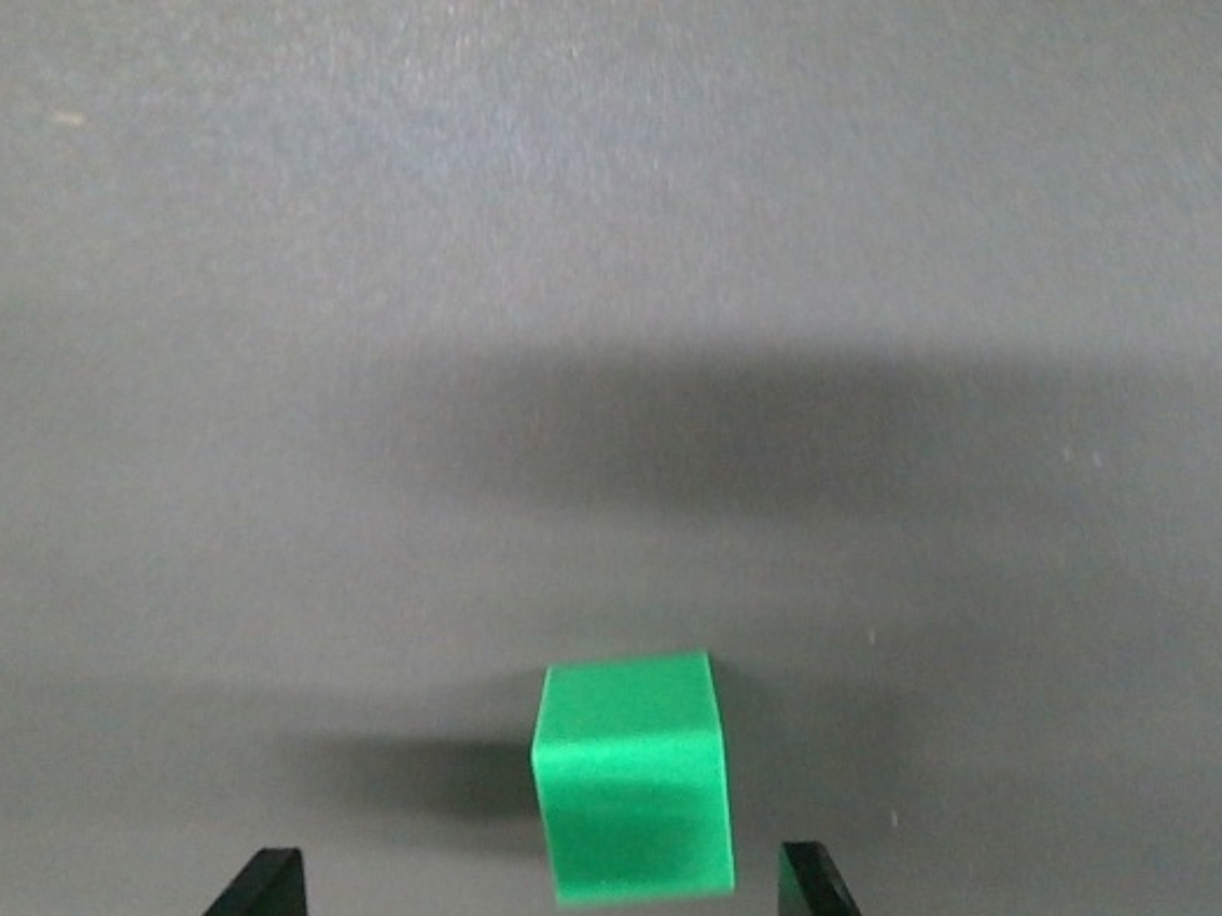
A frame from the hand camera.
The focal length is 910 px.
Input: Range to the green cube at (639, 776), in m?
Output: 0.164 m.
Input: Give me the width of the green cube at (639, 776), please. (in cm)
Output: 3.5 cm.
